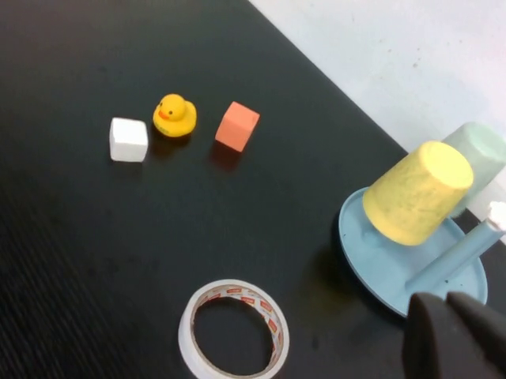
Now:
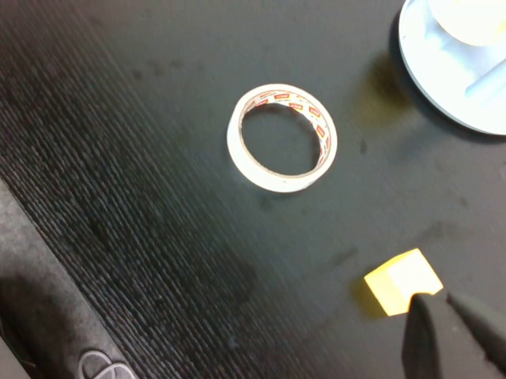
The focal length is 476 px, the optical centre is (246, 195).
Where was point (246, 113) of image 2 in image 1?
[198, 307]
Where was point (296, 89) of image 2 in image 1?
[248, 284]
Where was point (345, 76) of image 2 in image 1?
[293, 271]
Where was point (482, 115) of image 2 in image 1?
hidden
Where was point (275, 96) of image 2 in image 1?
[227, 291]
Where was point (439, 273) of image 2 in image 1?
out of view
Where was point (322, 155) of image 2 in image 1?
[275, 351]
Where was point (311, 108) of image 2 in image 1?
[262, 302]
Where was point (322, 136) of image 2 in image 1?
[274, 331]
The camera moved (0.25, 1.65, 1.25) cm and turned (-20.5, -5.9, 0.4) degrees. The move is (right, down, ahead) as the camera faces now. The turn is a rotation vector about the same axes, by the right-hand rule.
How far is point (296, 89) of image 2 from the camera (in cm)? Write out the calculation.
In image 1: (248, 284)
Lens distortion: small
With the camera's turn undone = (248, 284) rotated by (20.5, 5.9, -0.4) degrees = (298, 112)
Parallax in y = 112 - 89 = 23 px
Pixels from centre = 112 - 195 = -83 px
Depth = (focal length * move down - pixels from centre * move ahead) / parallax = (476 * 1.65 - (-83) * 1.25) / 23 = (785.4 - (-103.75)) / 23 = 889.15 / 23 = 38.7 cm
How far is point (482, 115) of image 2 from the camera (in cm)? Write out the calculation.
In image 1: hidden, so can't triangulate
Depth by eye ~ 45.1 cm
